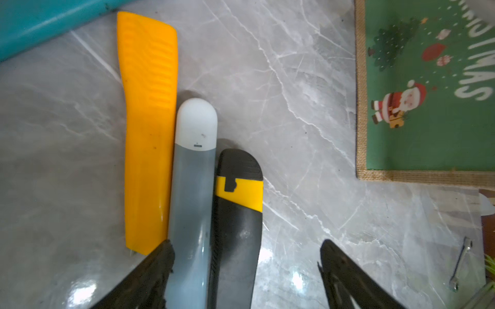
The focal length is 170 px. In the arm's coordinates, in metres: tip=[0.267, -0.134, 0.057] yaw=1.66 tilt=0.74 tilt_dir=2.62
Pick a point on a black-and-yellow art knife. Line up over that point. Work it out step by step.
Black-and-yellow art knife: pixel (235, 227)
Going straight down, the gripper lands at: (225, 233)
Offset right in the image ≈ 0.007 m
Offset up in the image ≈ 0.002 m
Image right, in the arm's axes = (cos(yaw), sin(yaw)) = (cos(1.66), sin(1.66)) = (-0.089, 0.996)
Image up, in the arm's axes = (-sin(yaw), cos(yaw)) = (-0.996, -0.089)
Move = offset right · image right + offset up · image up = 0.007 · (-0.089, 0.996) + 0.002 · (-0.996, -0.089) = (-0.003, 0.007) m
Goal = tip + move = (0.267, -0.134) + (-0.003, 0.007) = (0.264, -0.127) m
Length of the move = √((-0.003)² + 0.007²) = 0.008 m
Lined up before moving (within 0.02 m)? 0.008 < 0.02, so yes
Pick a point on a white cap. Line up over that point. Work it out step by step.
White cap: pixel (196, 123)
Going straight down, the gripper lands at: (225, 233)
Offset right in the image ≈ -0.023 m
Offset up in the image ≈ 0.070 m
Image right, in the arm's axes = (cos(yaw), sin(yaw)) = (cos(1.66), sin(1.66)) = (-0.089, 0.996)
Image up, in the arm's axes = (-sin(yaw), cos(yaw)) = (-0.996, -0.089)
Move = offset right · image right + offset up · image up = -0.023 · (-0.089, 0.996) + 0.070 · (-0.996, -0.089) = (-0.068, -0.029) m
Goal = tip + move = (0.267, -0.134) + (-0.068, -0.029) = (0.199, -0.163) m
Length of the move = √((-0.068)² + (-0.029)²) = 0.074 m
Lined up before moving (within 0.02 m)? 0.074 ≥ 0.02, so no
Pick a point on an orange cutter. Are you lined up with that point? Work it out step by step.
Orange cutter: pixel (148, 134)
Going straight down, the gripper lands at: (225, 233)
Offset right in the image ≈ -0.051 m
Offset up in the image ≈ 0.062 m
Image right, in the arm's axes = (cos(yaw), sin(yaw)) = (cos(1.66), sin(1.66)) = (-0.089, 0.996)
Image up, in the arm's axes = (-sin(yaw), cos(yaw)) = (-0.996, -0.089)
Move = offset right · image right + offset up · image up = -0.051 · (-0.089, 0.996) + 0.062 · (-0.996, -0.089) = (-0.057, -0.056) m
Goal = tip + move = (0.267, -0.134) + (-0.057, -0.056) = (0.210, -0.190) m
Length of the move = √((-0.057)² + (-0.056)²) = 0.080 m
Lined up (within 0.02 m)? 0.080 ≥ 0.02, so no
